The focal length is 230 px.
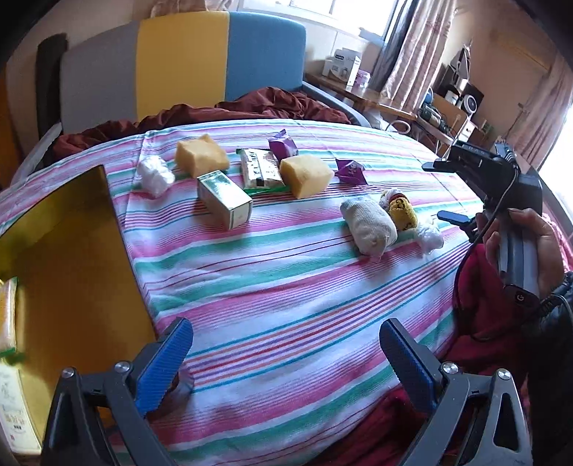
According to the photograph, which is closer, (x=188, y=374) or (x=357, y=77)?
(x=188, y=374)

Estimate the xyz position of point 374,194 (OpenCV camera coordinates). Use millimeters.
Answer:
(149, -67, 358)

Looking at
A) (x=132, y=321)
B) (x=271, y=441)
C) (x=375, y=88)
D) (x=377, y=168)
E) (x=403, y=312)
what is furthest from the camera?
(x=375, y=88)

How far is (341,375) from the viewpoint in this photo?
0.158 meters

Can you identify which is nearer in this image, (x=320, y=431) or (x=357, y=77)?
(x=320, y=431)

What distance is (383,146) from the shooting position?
0.539 meters

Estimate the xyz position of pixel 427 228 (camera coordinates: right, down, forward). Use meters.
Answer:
(0.197, -0.010, 0.271)

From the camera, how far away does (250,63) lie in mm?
756

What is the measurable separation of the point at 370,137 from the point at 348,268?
18.84 inches

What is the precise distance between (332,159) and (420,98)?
162.6cm

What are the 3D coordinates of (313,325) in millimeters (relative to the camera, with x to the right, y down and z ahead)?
(24, 81, 185)

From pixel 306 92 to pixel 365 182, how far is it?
2.711 ft

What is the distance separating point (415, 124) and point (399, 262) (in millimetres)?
1786

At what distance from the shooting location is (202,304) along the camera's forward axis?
17.9cm

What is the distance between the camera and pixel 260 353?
16.1 cm

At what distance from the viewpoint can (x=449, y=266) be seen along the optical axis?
0.281 metres

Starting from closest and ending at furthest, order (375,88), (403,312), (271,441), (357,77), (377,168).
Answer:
(271,441)
(403,312)
(377,168)
(357,77)
(375,88)

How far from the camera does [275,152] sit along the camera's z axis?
0.339 metres

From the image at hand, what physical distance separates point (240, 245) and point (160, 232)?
9.6 cm

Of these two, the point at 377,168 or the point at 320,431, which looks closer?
the point at 320,431

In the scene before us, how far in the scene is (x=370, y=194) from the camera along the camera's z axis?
0.356 meters

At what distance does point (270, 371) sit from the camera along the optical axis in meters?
0.152

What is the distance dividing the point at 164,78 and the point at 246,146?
0.677 meters
